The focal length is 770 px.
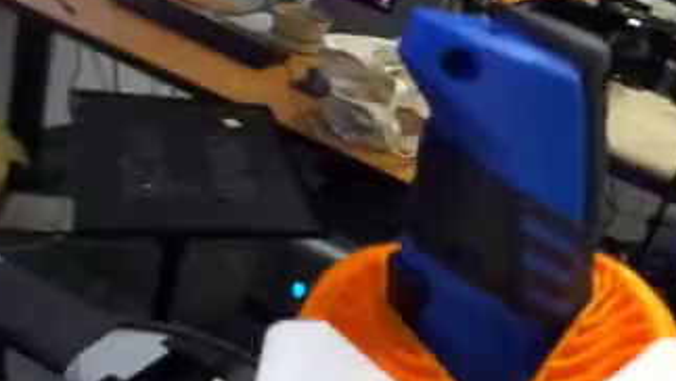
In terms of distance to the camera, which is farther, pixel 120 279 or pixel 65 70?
pixel 65 70

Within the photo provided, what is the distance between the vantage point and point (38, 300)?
44.6 centimetres

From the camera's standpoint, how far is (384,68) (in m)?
1.446

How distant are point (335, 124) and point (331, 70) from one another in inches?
4.02

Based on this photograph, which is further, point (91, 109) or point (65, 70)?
point (65, 70)

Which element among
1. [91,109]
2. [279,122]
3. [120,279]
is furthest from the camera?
[120,279]

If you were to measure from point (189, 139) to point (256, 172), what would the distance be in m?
0.112

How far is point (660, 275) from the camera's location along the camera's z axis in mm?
2502

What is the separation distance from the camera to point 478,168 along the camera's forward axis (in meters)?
0.158

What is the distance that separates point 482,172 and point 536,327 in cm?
3.7

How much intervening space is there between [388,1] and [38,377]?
1.482 m

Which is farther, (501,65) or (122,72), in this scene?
(122,72)

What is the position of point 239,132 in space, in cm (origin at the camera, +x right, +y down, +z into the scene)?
(-13.4, -8.1, 112.3)

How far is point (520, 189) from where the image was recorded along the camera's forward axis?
0.158 meters

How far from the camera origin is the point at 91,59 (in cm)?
251.5

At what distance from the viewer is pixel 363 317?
0.538 ft

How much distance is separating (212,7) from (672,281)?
172.3 cm

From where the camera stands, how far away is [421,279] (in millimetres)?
168

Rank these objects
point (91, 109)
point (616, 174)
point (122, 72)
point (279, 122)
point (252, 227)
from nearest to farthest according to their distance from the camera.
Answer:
point (252, 227) < point (91, 109) < point (279, 122) < point (616, 174) < point (122, 72)

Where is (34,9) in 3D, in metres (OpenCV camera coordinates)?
(-0.605, -0.369, 1.704)

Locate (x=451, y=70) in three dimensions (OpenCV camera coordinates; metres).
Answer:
(0.023, -0.024, 0.153)

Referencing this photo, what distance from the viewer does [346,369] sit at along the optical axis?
150 millimetres

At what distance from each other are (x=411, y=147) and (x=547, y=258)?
1297 mm
